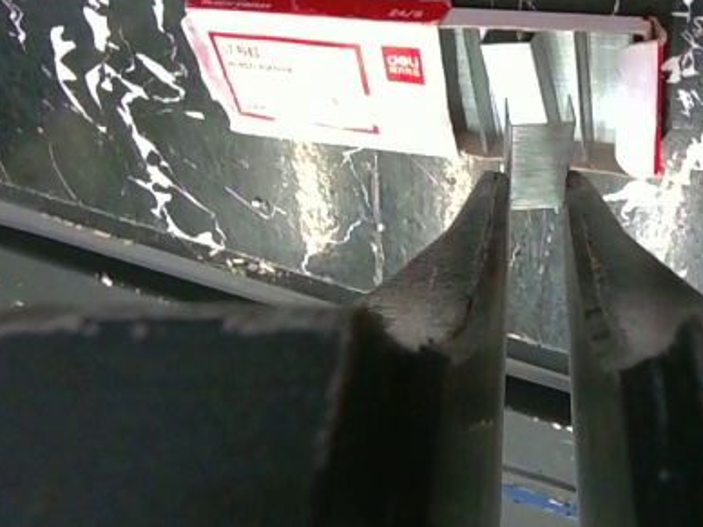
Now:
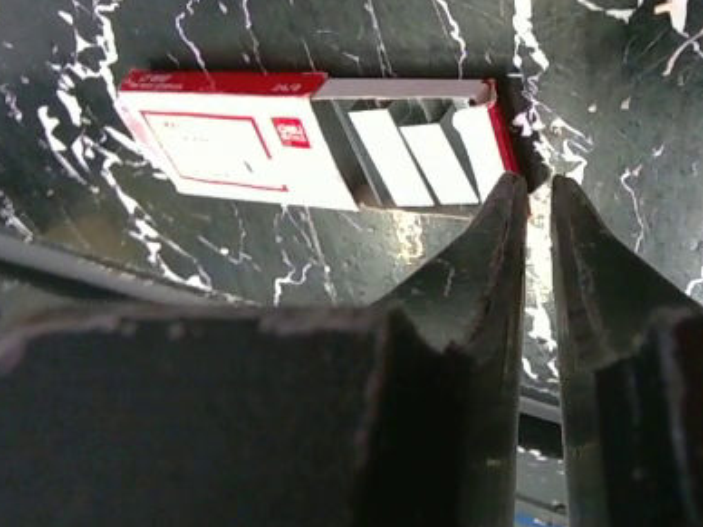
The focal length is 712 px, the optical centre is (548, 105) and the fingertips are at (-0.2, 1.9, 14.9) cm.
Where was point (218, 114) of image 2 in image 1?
[313, 40]
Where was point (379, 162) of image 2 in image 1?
[501, 103]
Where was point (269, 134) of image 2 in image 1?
[373, 66]
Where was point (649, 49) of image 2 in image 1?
out of view
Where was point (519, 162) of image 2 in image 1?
[661, 110]
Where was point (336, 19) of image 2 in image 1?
out of view
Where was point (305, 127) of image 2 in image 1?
[423, 59]
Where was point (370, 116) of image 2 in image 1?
[505, 50]
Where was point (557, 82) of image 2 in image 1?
out of view
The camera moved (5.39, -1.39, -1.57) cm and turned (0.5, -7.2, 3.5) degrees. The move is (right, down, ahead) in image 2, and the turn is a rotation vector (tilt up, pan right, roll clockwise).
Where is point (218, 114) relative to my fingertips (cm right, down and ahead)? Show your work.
Same point in image 1: (313, 40)
Lens distortion: small
Corrected for the turn = (313, 40) rotated by (-0.5, 7.2, -3.5) degrees = (406, 60)
Parallax in x = 406 - 218 = 188 px
Pixels from centre = 406 - 548 = -142 px
Depth = (focal length * move right - pixels from centre * move ahead) / parallax = (712 * 5.39 - (-142) * (-1.57)) / 188 = (3837.68 - 222.94) / 188 = 3614.74 / 188 = 19.2 cm
Right of the camera = (x - centre x) * depth / focal length = (218 - 548) * 19.2 / 712 = -8.9 cm
Down from the camera = (y - centre y) * depth / focal length = (114 - 105) * 19.2 / 712 = 0.2 cm
Offset = (right, down, depth) - fingertips = (-8.9, 0.2, 19.2) - (-0.2, 1.9, 14.9) = (-8.7, -1.7, 4.3) cm
Between the fingers? no
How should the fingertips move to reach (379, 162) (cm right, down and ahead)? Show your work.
Same point in image 1: (501, 103)
Lens distortion: small
Corrected for the turn = (501, 103) rotated by (-0.5, 7.2, -3.5) degrees = (591, 109)
Parallax in x = 591 - 379 = 212 px
Pixels from centre = 591 - 548 = 43 px
Depth = (focal length * move right - pixels from centre * move ahead) / parallax = (712 * 5.39 - 43 * (-1.57)) / 212 = (3837.68 - (-67.51)) / 212 = 3905.19 / 212 = 18.4 cm
Right of the camera = (x - centre x) * depth / focal length = (379 - 548) * 18.4 / 712 = -4.4 cm
Down from the camera = (y - centre y) * depth / focal length = (162 - 105) * 18.4 / 712 = 1.5 cm
Offset = (right, down, depth) - fingertips = (-4.4, 1.5, 18.4) - (-0.2, 1.9, 14.9) = (-4.2, -0.4, 3.5) cm
Between the fingers? no
